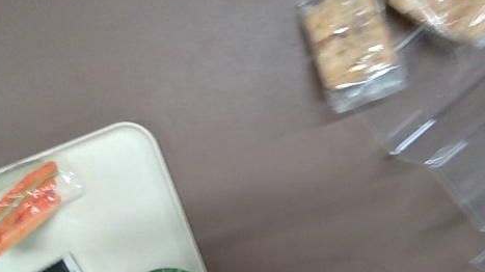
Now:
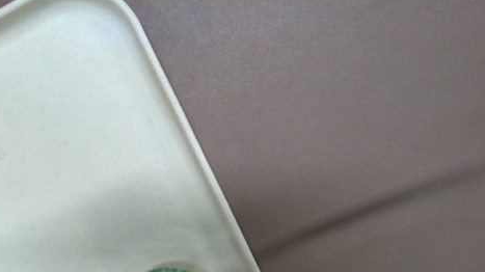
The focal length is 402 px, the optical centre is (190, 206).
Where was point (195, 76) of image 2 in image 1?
[179, 165]
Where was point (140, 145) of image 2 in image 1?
[151, 193]
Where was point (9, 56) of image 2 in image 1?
[97, 148]
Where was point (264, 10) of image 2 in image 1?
[212, 140]
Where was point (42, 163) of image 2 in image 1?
[105, 196]
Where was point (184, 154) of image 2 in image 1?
[171, 199]
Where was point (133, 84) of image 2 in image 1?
[151, 166]
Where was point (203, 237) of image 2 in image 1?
[176, 238]
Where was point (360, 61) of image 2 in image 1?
[254, 166]
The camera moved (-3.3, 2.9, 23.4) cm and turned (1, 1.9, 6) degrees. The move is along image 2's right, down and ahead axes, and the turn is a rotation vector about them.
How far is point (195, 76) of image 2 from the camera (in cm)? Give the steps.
Match in image 1: (179, 165)
Lens distortion: small
Corrected for the turn = (179, 165) rotated by (-1, -1.9, -6) degrees = (162, 174)
Shift in y = 174 - 76 = 98 px
Pixels from centre = 174 - 206 = -32 px
Depth = (focal length * move down - pixels from centre * move ahead) / shift = (402 * 2.9 - (-32) * 23.4) / 98 = (1165.8 - (-748.8)) / 98 = 1914.6 / 98 = 19.5 cm
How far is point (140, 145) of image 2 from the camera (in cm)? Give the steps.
Match in image 1: (151, 193)
Lens distortion: small
Corrected for the turn = (151, 193) rotated by (-1, -1.9, -6) degrees = (137, 205)
Shift in y = 205 - 145 = 60 px
Pixels from centre = 205 - 206 = -1 px
Depth = (focal length * move down - pixels from centre * move ahead) / shift = (402 * 2.9 - (-1) * 23.4) / 60 = (1165.8 - (-23.4)) / 60 = 1189.2 / 60 = 19.8 cm
